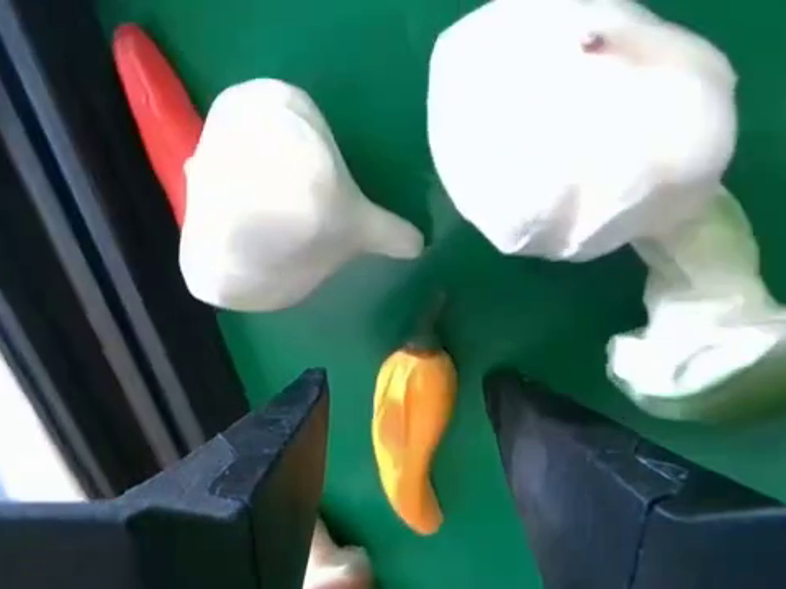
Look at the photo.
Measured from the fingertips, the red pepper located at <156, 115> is 0.075 m away.
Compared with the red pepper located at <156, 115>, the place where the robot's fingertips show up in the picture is lower.
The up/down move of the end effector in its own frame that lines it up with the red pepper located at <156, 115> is 0.054 m up.
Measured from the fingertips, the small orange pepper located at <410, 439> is 0.010 m away.
